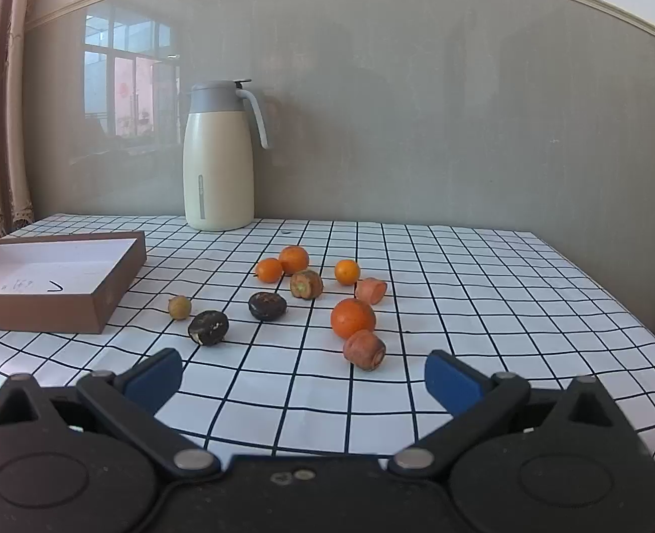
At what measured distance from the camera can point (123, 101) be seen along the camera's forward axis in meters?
0.701

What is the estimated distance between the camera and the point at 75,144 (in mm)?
742

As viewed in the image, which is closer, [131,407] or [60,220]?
[131,407]

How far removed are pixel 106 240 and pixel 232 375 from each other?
35.4 cm

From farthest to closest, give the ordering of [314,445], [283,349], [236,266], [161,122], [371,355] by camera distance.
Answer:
[161,122] > [236,266] > [283,349] > [371,355] > [314,445]

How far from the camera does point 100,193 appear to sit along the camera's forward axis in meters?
0.781

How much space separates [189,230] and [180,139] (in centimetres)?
21.7

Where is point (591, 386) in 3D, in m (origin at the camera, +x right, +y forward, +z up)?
(0.068, 0.075, -0.030)

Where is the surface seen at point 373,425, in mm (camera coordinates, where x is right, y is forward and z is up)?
(34, 250, -113)

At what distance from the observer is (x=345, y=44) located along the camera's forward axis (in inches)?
25.06

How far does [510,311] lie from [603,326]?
0.425 feet

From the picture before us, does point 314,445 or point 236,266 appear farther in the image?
point 236,266

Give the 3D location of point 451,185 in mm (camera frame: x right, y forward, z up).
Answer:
(252, 717, 163)

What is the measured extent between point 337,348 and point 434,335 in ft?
0.337

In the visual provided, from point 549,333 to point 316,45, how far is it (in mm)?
634

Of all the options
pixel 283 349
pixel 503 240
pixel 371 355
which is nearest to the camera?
pixel 371 355

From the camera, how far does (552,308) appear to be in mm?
415

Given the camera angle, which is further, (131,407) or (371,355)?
(371,355)

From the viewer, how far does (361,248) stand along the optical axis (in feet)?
1.981

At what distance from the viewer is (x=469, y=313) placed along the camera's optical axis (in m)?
0.410

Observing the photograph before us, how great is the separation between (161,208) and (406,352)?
664 mm

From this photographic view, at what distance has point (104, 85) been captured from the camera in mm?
688

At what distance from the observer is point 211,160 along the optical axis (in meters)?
0.616
